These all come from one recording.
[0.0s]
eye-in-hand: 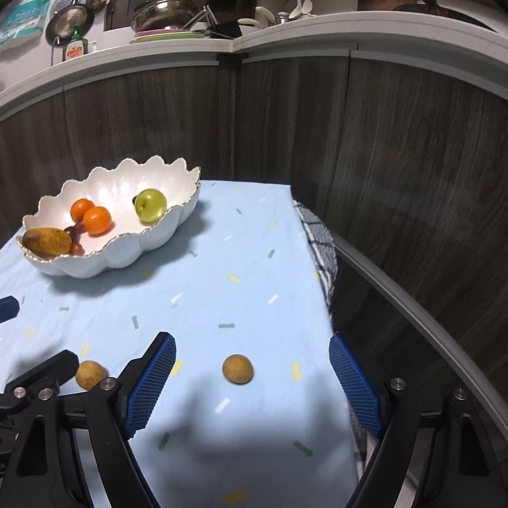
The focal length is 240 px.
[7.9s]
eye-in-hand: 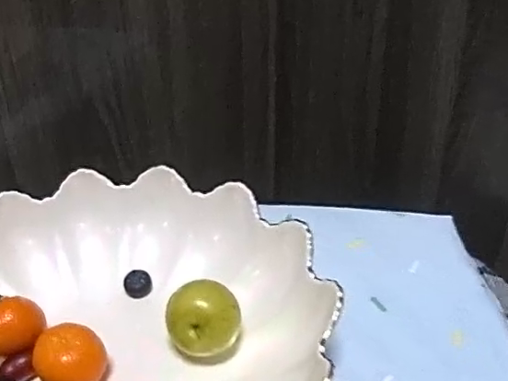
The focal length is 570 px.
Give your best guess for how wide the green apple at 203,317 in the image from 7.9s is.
1.8 inches.
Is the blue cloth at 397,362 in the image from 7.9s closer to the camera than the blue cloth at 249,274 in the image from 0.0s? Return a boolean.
False
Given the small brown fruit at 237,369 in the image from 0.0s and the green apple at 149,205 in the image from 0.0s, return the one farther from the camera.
The green apple.
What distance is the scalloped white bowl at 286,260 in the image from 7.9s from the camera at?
14.4 inches.
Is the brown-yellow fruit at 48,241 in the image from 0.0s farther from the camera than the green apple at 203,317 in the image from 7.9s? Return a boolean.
False
